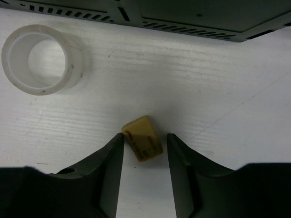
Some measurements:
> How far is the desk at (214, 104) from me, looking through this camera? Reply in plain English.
The image puts the desk at (214, 104) at a depth of 14.3cm.
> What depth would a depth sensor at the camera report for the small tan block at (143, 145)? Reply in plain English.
The camera sees the small tan block at (143, 145) at a depth of 14.1cm.
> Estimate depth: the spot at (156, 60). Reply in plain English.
From the lens, the spot at (156, 60) is about 13.8cm away.
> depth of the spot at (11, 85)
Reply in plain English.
In this image, the depth of the spot at (11, 85) is roughly 14.8cm.
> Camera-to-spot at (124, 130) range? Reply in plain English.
Relative to the camera, the spot at (124, 130) sits at a depth of 14.0cm.
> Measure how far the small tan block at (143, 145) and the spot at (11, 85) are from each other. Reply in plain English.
The actual distance between the small tan block at (143, 145) and the spot at (11, 85) is close to 11.9cm.
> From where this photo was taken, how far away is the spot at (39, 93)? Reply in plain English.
The image puts the spot at (39, 93) at a depth of 13.0cm.
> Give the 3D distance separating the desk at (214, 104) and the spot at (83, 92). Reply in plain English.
In the real scene, the desk at (214, 104) and the spot at (83, 92) are separated by 10.5cm, point to point.
